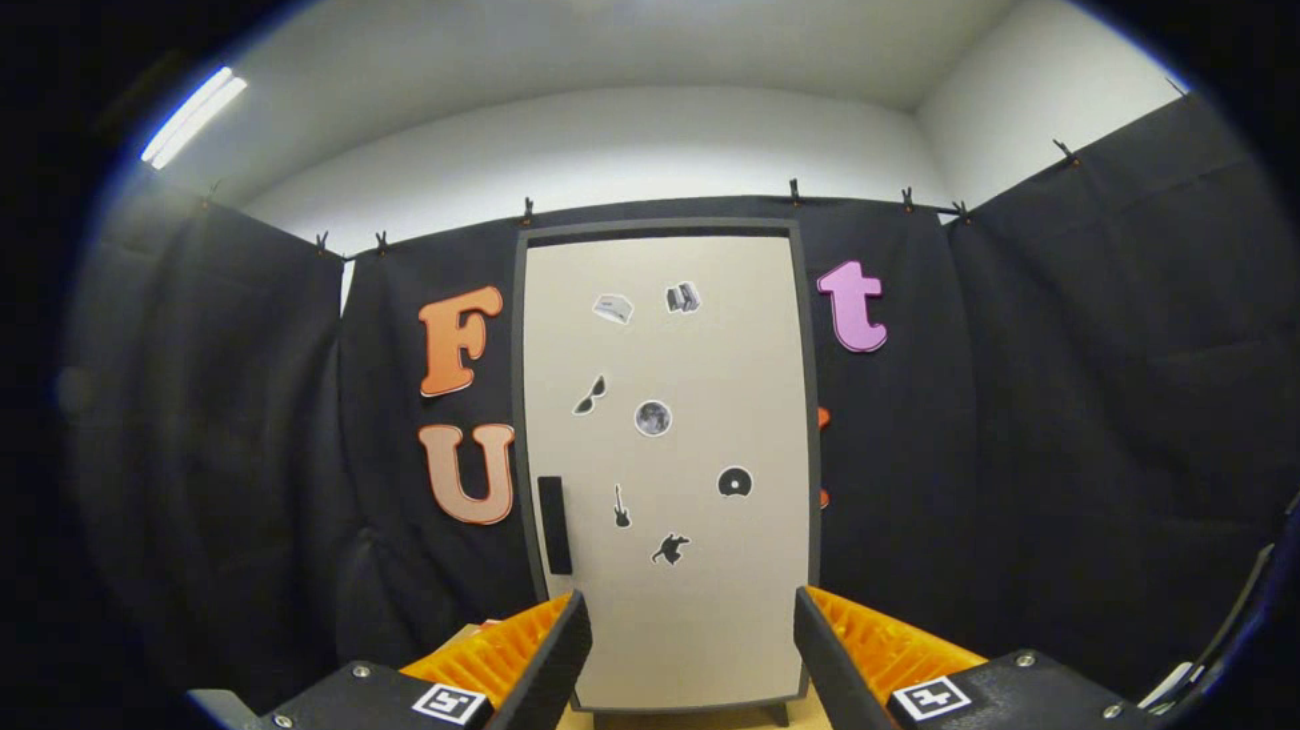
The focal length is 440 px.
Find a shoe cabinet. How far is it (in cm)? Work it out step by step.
Location: (667, 465)
Endpoints: (512, 468), (819, 462)
Size in the image = √((819 - 512)² + (468 - 462)²) = 307 px
Real size ≈ 36.9 cm
Distance from the camera = focal length × real size / size in the image = 440 × 36.9 / 307 = 52.9 cm
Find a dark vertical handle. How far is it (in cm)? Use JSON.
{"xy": [554, 525], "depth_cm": 47.3}
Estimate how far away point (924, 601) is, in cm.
103.8
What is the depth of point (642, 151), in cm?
131.4
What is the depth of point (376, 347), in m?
1.015
